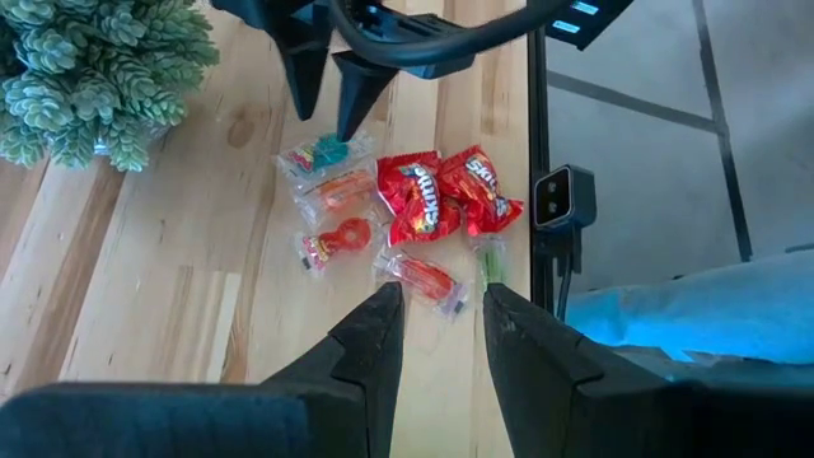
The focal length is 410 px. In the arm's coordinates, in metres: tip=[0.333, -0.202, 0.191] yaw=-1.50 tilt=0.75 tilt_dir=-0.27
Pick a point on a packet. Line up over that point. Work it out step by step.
Packet: at (328, 153)
Where the gripper would land: (340, 353)
Offset right in the image ≈ -0.019 m
Offset up in the image ≈ 0.153 m
Image right, in the arm's axes = (cos(yaw), sin(yaw)) = (cos(-1.50), sin(-1.50)) = (0.071, -0.997)
Image up, in the arm's axes = (-sin(yaw), cos(yaw)) = (0.997, 0.071)
Move = offset right · image right + offset up · image up = -0.019 · (0.071, -0.997) + 0.153 · (0.997, 0.071) = (0.151, 0.030) m
Target = tip + move = (0.333, -0.202) + (0.151, 0.030) = (0.484, -0.172) m
Length of the move = √(0.151² + 0.030²) = 0.154 m
Already lined up (within 0.02 m)? 0.154 ≥ 0.02, so no
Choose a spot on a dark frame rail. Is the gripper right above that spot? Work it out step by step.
Dark frame rail: at (539, 127)
Where the gripper would land: (340, 353)
Offset right in the image ≈ 0.181 m
Offset up in the image ≈ 0.216 m
Image right, in the arm's axes = (cos(yaw), sin(yaw)) = (cos(-1.50), sin(-1.50)) = (0.071, -0.997)
Image up, in the arm's axes = (-sin(yaw), cos(yaw)) = (0.997, 0.071)
Move = offset right · image right + offset up · image up = 0.181 · (0.071, -0.997) + 0.216 · (0.997, 0.071) = (0.228, -0.165) m
Target = tip + move = (0.333, -0.202) + (0.228, -0.165) = (0.561, -0.367) m
Length of the move = √(0.228² + (-0.165)²) = 0.281 m
Lined up (within 0.02 m)? 0.281 ≥ 0.02, so no
